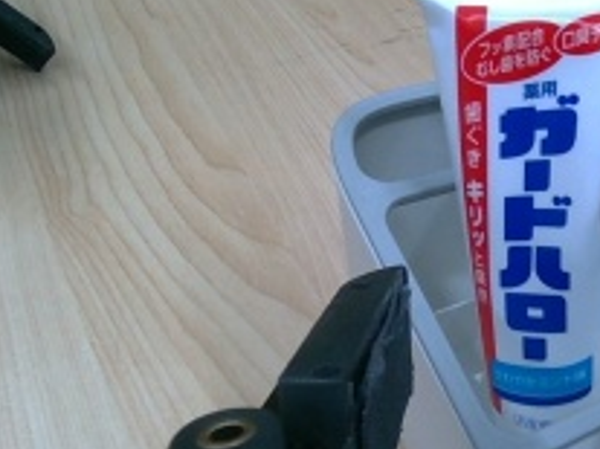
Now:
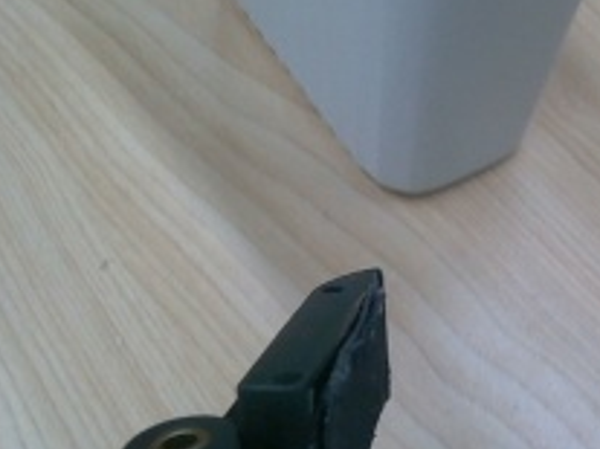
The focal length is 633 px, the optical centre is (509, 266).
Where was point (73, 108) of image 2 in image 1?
out of view
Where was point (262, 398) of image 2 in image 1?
on the gripper
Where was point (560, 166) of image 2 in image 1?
out of view
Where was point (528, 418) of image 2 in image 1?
out of view
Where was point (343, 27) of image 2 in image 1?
out of view
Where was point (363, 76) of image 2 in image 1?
out of view
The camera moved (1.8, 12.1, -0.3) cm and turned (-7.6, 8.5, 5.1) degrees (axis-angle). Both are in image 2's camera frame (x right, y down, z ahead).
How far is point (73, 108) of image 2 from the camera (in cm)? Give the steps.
Same point in image 1: out of view, so can't triangulate
Depth ≈ 21.7 cm
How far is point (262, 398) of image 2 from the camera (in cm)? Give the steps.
Same point in image 1: it moves with the camera, so can't triangulate
Depth ≈ 6.6 cm
